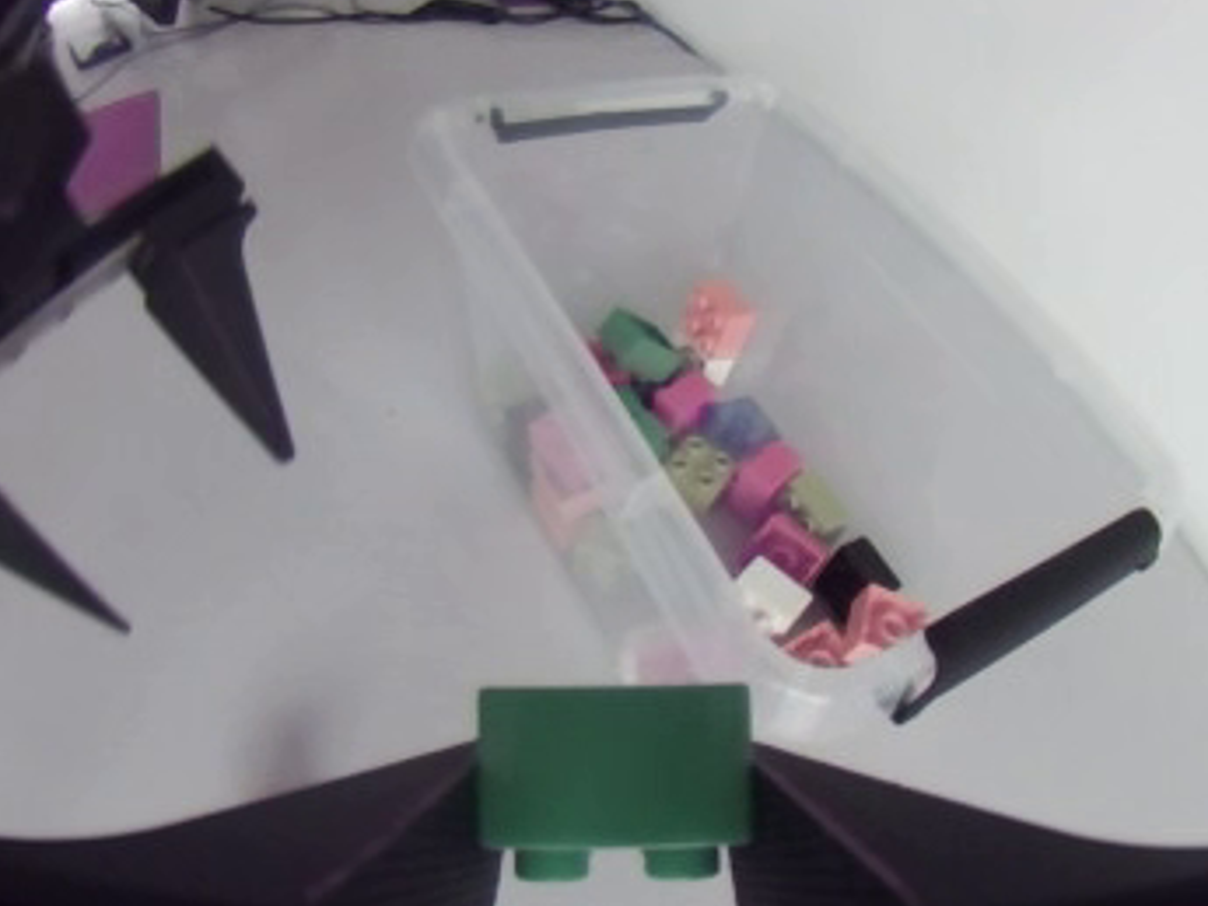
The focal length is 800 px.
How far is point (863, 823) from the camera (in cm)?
6.8
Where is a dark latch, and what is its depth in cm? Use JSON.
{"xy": [1027, 613], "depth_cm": 18.3}
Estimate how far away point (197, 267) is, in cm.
19.5
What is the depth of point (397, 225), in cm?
51.7
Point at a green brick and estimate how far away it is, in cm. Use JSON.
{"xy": [614, 771], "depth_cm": 9.7}
